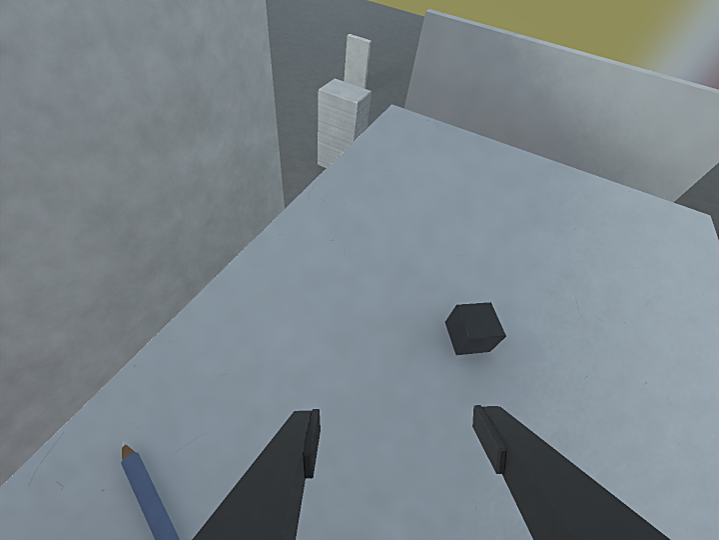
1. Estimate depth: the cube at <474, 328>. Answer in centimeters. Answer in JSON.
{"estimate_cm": 27.5}
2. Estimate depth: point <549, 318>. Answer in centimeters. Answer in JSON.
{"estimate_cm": 33.2}
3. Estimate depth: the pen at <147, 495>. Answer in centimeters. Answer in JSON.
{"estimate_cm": 20.2}
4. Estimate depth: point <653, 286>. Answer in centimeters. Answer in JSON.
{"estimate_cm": 37.7}
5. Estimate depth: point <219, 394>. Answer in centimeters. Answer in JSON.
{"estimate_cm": 25.2}
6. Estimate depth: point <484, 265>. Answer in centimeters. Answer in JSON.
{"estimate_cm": 36.7}
